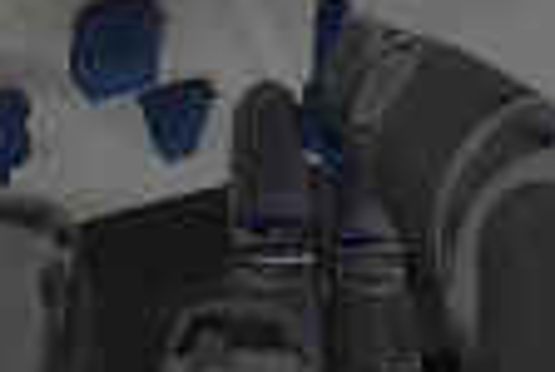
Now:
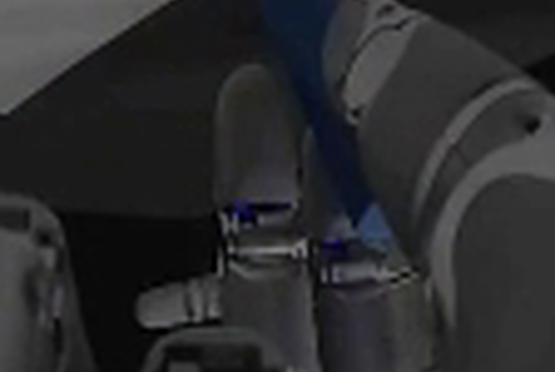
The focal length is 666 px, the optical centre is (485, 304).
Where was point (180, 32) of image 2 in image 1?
[127, 244]
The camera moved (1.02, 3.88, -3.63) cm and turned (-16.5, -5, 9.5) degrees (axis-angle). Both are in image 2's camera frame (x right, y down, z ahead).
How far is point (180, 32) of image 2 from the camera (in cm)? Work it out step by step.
Match in image 1: (127, 244)
Lens distortion: too large to triangulate
Depth: about 34.3 cm
